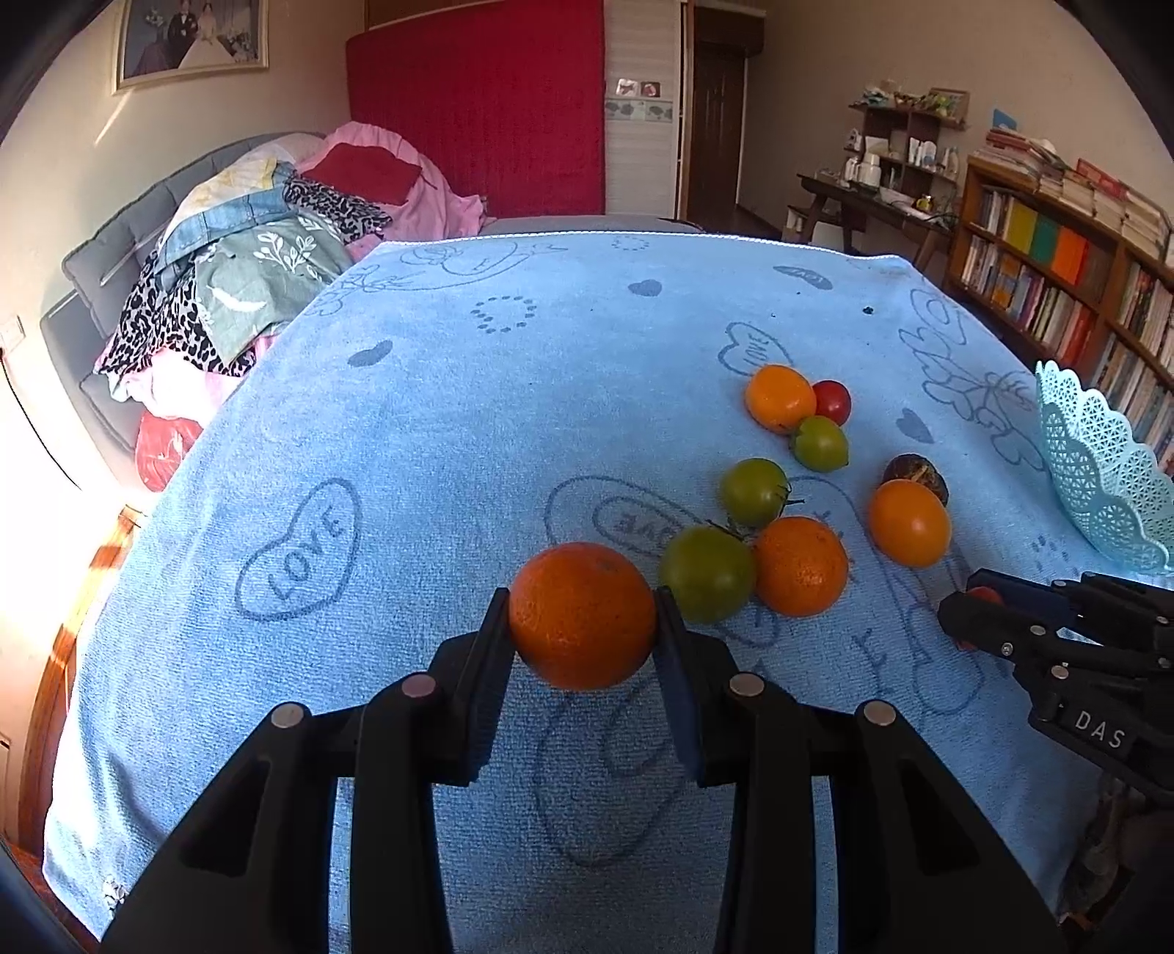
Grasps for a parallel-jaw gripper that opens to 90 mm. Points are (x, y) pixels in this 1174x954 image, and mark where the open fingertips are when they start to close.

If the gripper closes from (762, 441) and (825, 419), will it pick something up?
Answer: Yes

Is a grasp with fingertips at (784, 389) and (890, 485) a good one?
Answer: No

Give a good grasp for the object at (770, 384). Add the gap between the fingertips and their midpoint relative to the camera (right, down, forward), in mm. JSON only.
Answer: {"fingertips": [[740, 386], [846, 487]], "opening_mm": 89, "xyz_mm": [111, -28, 223]}

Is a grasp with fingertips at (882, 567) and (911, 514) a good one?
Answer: Yes

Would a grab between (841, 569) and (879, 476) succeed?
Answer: No

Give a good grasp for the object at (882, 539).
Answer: [[829, 523], [960, 552]]

